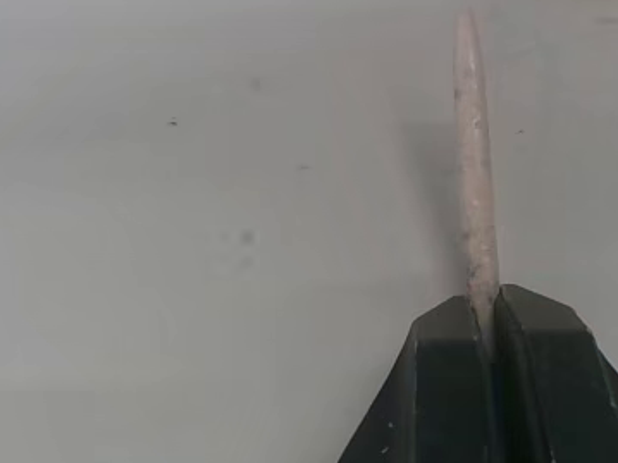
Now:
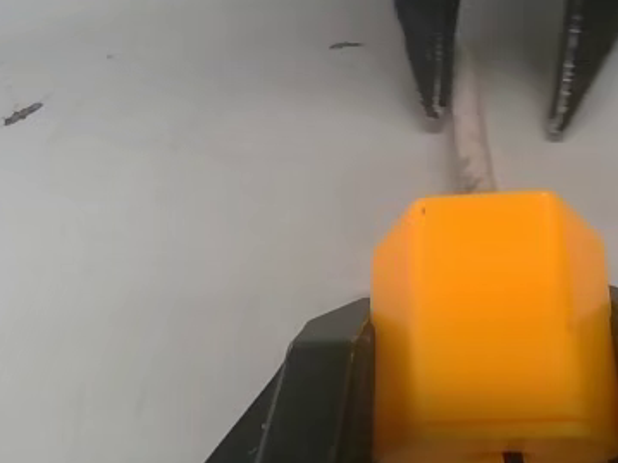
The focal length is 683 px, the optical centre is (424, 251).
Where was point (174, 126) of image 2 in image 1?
out of view
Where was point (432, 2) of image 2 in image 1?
out of view
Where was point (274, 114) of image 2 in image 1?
out of view
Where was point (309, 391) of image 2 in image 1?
on the gripper
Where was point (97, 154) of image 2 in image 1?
out of view
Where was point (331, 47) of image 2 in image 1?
out of view
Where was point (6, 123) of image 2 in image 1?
out of view
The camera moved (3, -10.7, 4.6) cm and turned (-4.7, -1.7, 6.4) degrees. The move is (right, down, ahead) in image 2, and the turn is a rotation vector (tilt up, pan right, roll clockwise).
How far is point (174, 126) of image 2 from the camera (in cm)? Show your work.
In image 1: out of view, so can't triangulate
Depth by eye ≈ 12.2 cm
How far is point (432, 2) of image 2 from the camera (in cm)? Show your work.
In image 1: out of view, so can't triangulate
Depth by eye ≈ 10.3 cm
